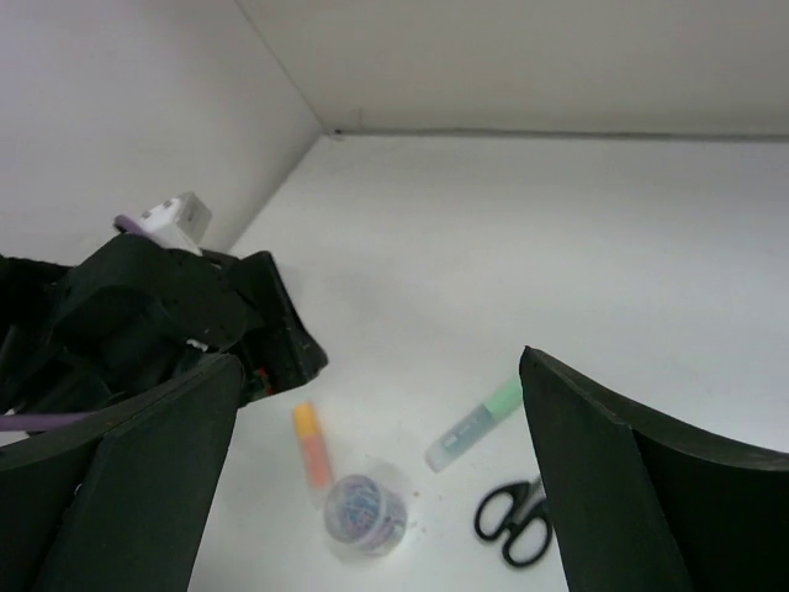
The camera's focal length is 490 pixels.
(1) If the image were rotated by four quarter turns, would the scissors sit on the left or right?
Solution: right
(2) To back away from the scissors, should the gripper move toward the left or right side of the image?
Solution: left
